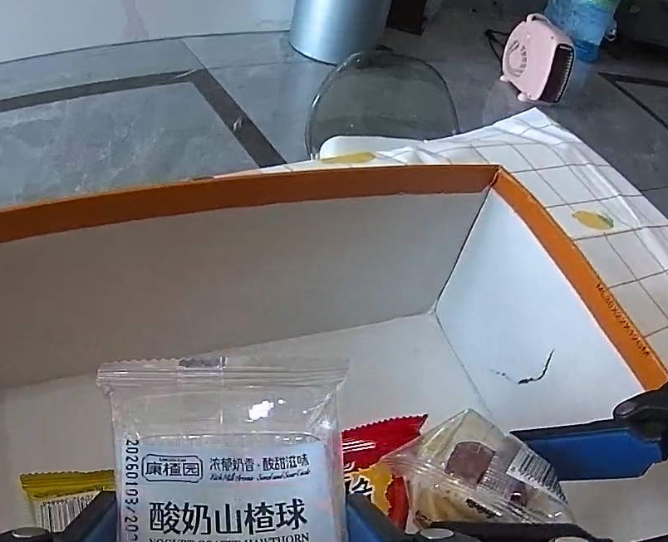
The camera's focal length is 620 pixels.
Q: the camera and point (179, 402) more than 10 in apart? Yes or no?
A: no
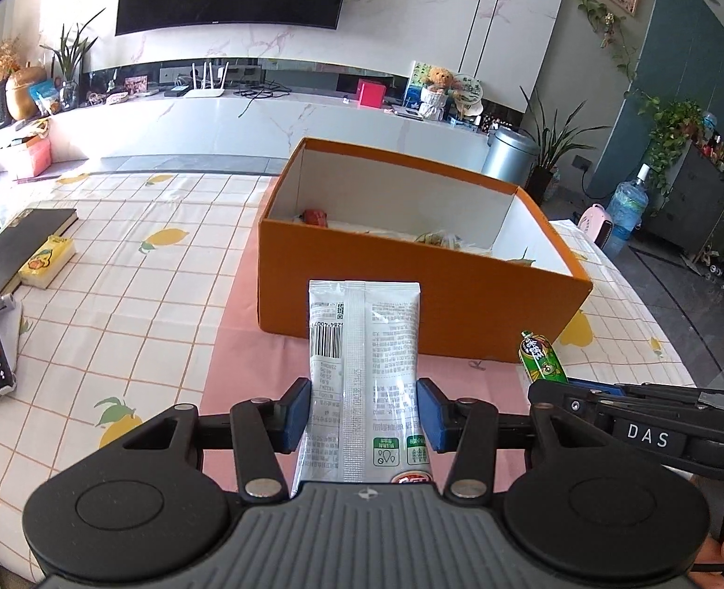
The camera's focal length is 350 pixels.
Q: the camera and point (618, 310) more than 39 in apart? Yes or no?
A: no
